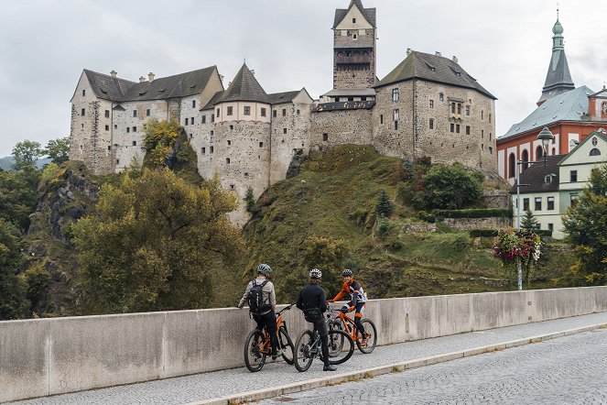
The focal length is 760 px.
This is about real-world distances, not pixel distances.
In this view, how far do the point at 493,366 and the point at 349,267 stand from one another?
5226cm

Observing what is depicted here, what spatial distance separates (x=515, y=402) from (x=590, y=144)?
69.0 meters

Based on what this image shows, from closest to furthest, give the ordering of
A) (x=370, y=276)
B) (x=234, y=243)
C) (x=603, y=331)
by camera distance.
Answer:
(x=603, y=331) < (x=234, y=243) < (x=370, y=276)

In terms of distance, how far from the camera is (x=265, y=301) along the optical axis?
14727 millimetres

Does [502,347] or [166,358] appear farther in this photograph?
[502,347]

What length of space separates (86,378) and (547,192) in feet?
224

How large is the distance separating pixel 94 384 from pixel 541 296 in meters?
20.1

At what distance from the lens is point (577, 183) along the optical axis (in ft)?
244

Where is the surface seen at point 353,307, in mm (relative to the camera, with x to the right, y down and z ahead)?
(1168, 2432, 17594)

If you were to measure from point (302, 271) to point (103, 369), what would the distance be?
60.2m

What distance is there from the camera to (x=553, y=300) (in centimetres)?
2939

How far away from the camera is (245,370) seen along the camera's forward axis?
1523cm

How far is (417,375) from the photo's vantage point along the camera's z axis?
1505cm

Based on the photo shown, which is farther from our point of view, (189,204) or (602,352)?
(189,204)

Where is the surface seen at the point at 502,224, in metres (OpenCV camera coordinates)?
(19.29, 2.09, 73.62)

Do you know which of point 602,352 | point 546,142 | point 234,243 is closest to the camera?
point 602,352

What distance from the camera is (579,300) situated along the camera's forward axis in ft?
104

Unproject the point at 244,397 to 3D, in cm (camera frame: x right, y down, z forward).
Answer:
(-93, 309, 1203)

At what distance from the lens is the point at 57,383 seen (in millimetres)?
12188

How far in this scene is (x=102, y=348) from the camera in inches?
508

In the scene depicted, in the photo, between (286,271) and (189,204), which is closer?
(189,204)

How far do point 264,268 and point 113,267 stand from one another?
43.3 meters

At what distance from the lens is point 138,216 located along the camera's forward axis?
58.0 metres
